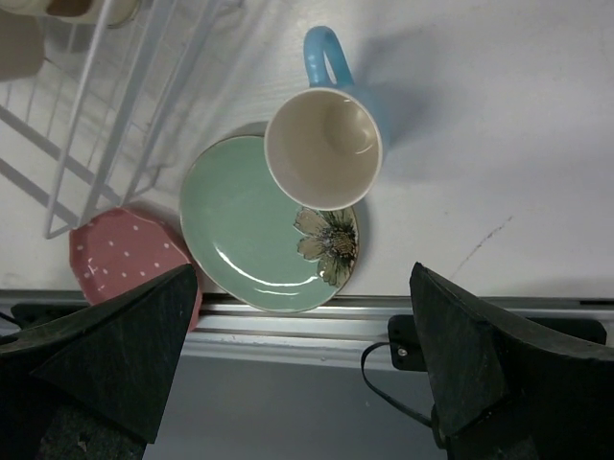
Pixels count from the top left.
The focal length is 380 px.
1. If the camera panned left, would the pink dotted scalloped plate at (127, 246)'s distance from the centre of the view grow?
no
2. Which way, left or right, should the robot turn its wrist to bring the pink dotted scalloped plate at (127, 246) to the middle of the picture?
left
